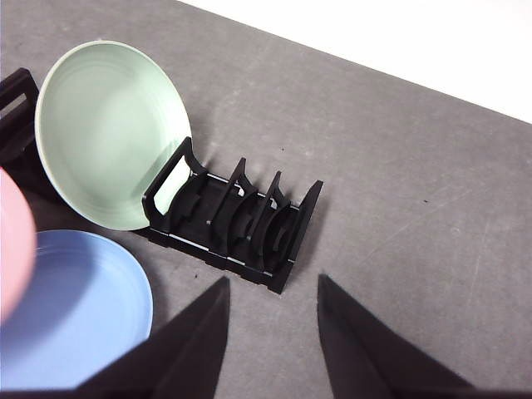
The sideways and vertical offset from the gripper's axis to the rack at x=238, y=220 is 0.043 m left and 0.123 m down.
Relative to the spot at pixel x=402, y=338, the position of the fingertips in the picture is higher.
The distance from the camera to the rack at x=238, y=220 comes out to 0.466 m.
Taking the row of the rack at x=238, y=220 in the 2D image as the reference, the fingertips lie below it.
